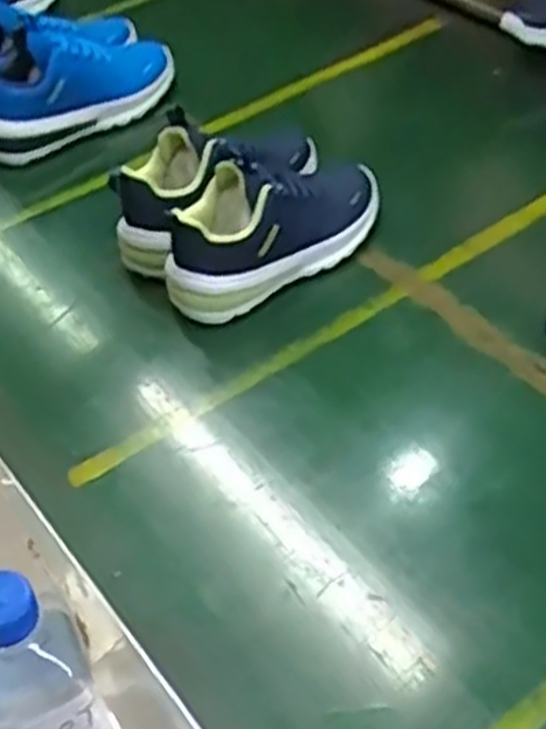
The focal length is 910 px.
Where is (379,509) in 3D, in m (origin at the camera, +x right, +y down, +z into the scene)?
(0.076, 0.103, 0.638)

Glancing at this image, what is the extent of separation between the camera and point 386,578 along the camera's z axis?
1.978 feet

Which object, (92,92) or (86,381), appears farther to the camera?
(92,92)

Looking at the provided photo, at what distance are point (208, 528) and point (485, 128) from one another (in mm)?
637

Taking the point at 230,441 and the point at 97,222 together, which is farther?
the point at 97,222

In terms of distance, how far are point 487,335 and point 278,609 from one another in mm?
303

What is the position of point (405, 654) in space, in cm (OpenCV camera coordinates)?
(8.5, 18.4, 56.0)

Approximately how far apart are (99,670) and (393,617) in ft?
0.628

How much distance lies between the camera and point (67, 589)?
1.932ft

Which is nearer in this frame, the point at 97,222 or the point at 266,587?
the point at 266,587

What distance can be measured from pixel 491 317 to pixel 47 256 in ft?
1.372

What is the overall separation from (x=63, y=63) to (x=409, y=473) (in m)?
0.576

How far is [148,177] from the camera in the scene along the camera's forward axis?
80.8 cm

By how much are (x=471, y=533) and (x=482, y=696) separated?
12.1cm

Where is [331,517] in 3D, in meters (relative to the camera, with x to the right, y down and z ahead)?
(0.042, 0.110, 0.645)

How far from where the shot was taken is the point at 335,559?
617 millimetres

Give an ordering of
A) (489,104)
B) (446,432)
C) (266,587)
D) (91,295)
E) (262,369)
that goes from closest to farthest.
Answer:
(266,587) → (446,432) → (262,369) → (91,295) → (489,104)

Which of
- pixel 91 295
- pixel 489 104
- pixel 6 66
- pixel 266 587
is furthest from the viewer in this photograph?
pixel 489 104

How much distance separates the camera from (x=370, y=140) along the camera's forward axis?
3.503ft

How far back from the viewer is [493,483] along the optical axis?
643 mm

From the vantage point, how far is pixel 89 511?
0.654m

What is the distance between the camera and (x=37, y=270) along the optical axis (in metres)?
0.871

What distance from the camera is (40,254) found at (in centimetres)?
88.5
